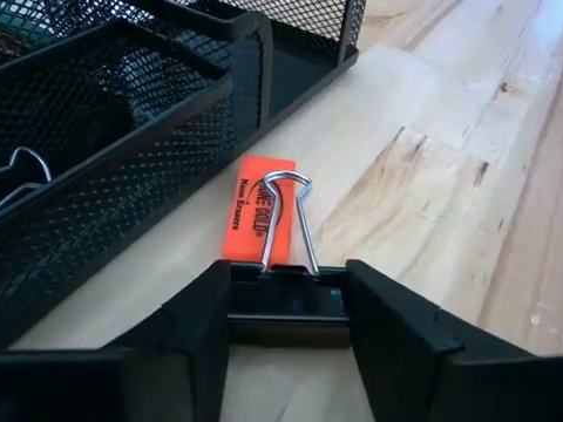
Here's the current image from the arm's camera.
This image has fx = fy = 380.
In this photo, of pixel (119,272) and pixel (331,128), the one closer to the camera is pixel (119,272).
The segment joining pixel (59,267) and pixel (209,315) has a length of 4.8 cm.
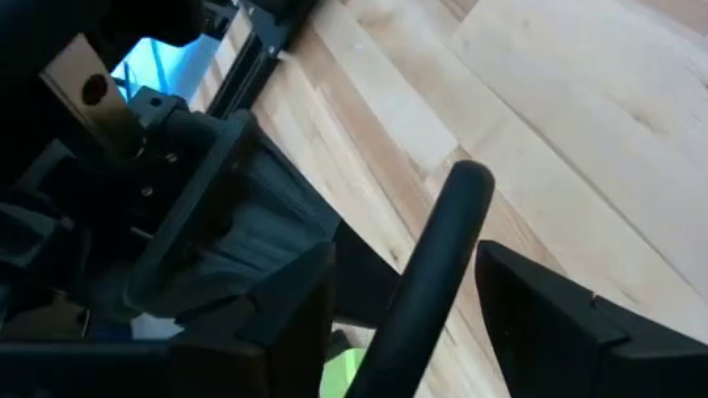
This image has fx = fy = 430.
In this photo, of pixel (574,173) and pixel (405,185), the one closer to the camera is pixel (574,173).
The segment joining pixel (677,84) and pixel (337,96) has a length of 30.0 cm.
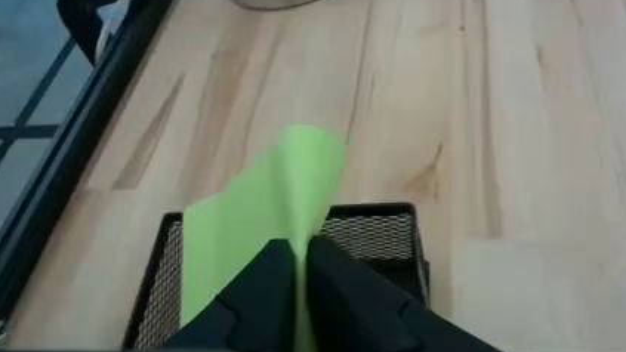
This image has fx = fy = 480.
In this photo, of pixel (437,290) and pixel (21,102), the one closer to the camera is pixel (437,290).
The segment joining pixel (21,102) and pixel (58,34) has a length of 45.9 cm.
